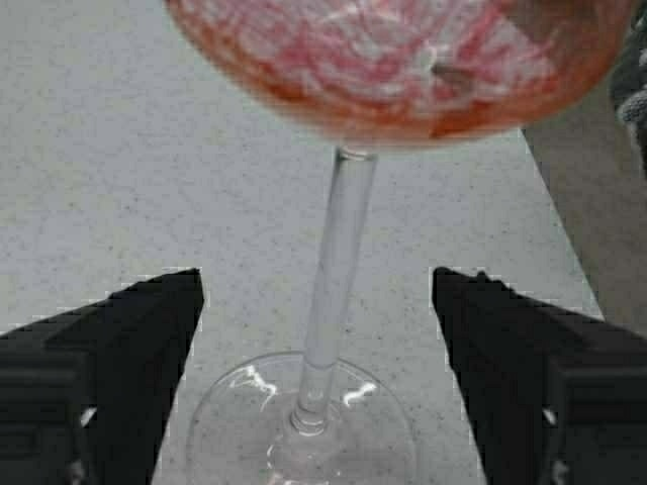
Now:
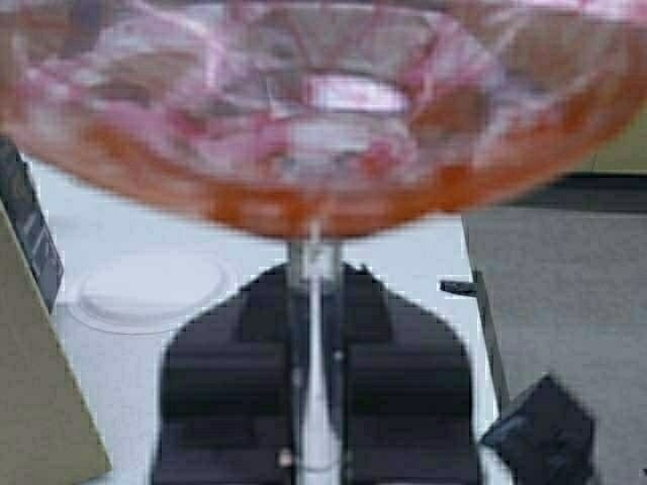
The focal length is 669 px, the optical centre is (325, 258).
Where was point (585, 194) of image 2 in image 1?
out of view
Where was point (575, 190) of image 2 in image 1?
out of view
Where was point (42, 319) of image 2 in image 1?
out of view
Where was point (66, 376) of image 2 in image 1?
out of view
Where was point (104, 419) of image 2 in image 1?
out of view
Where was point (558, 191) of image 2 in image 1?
out of view
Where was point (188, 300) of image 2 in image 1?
out of view
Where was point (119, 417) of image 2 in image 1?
out of view
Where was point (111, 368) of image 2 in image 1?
out of view
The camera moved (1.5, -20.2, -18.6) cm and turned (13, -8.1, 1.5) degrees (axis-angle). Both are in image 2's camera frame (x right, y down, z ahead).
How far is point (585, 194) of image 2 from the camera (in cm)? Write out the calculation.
Same point in image 1: out of view, so can't triangulate
Depth: about 323.2 cm
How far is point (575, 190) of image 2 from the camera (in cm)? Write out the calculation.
Same point in image 1: out of view, so can't triangulate
Depth: about 327.0 cm
